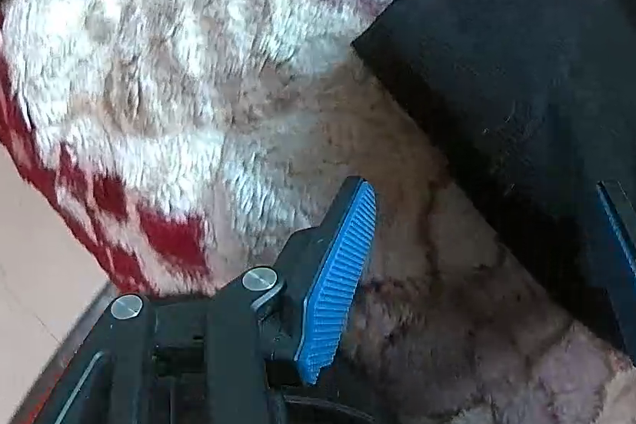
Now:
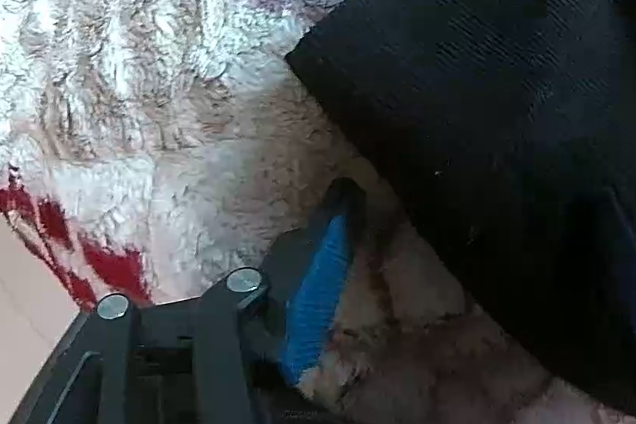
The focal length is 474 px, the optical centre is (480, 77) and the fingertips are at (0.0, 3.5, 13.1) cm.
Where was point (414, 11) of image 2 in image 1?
[461, 7]
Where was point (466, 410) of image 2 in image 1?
[497, 356]
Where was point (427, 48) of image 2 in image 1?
[473, 35]
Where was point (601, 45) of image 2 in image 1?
[612, 41]
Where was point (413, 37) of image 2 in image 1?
[461, 27]
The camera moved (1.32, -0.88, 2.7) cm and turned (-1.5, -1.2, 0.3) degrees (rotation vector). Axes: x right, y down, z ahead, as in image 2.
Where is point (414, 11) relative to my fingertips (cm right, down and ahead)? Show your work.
Match in image 1: (461, 7)
Lens distortion: small
Corrected for the turn = (461, 7) rotated by (1.5, 1.2, -0.3) degrees = (470, -6)
Shift in x = 470 - 414 = 56 px
Pixels from centre = 470 - 480 = -10 px
Depth = (focal length · move right - pixels from centre · move ahead) / shift = (474 · 1.32 - (-10) · 2.7) / 56 = (625.68 - (-27)) / 56 = 652.68 / 56 = 11.7 cm
Right of the camera = (x - centre x) · depth / focal length = (414 - 480) · 11.7 / 474 = -1.6 cm
Down from the camera = (y - centre y) · depth / focal length = (11 - 77) · 11.7 / 474 = -1.6 cm
From the fingertips = (right, down, depth) - fingertips = (-1.6, -1.6, 11.7) - (0.0, 3.5, 13.1) = (-1.6, -5.1, -1.4) cm
Would closing now pinch that exact spot? no
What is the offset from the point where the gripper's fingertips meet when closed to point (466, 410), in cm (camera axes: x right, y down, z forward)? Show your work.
Match in image 1: (497, 356)
Lens distortion: too large to triangulate
Depth by eye ≈ 11.5 cm
Right of the camera ≈ -0.4 cm
Down from the camera ≈ 9.9 cm
From the fingertips = (right, down, depth) - fingertips = (-0.4, 9.9, 11.5) - (0.0, 3.5, 13.1) = (-0.4, 6.4, -1.6) cm
Would closing now pinch that exact spot? no
